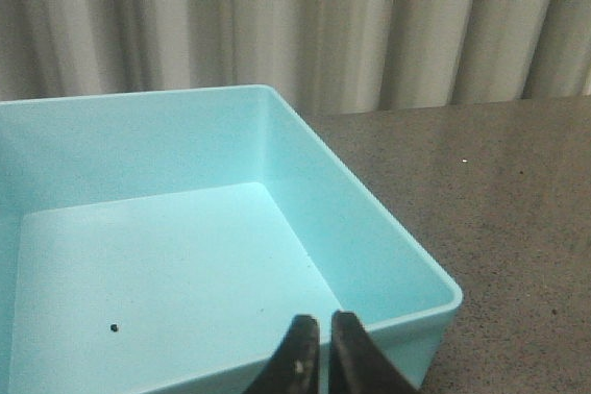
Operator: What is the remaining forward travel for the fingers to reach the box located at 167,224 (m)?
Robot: 0.330
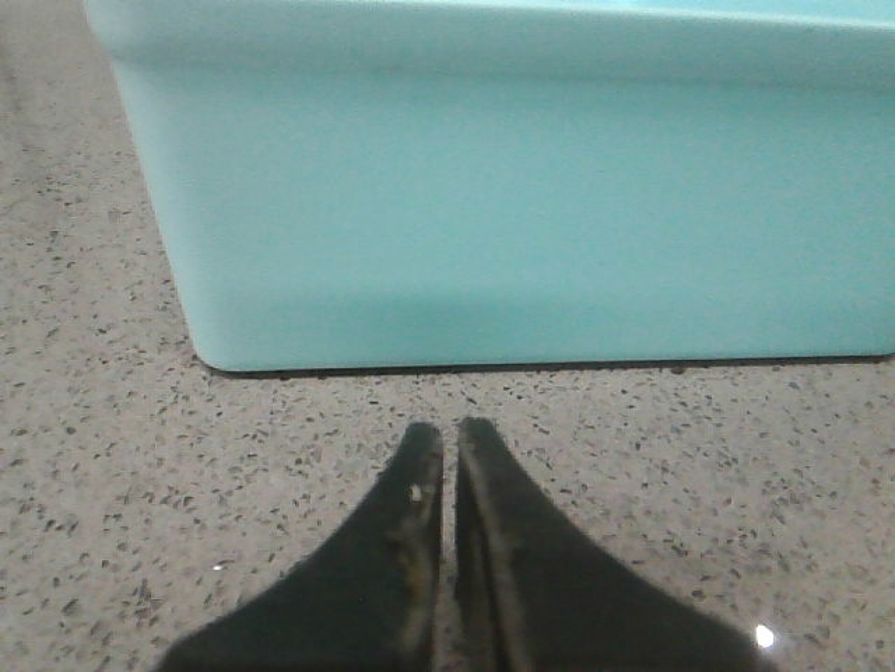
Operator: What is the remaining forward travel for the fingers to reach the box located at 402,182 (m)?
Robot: 0.058
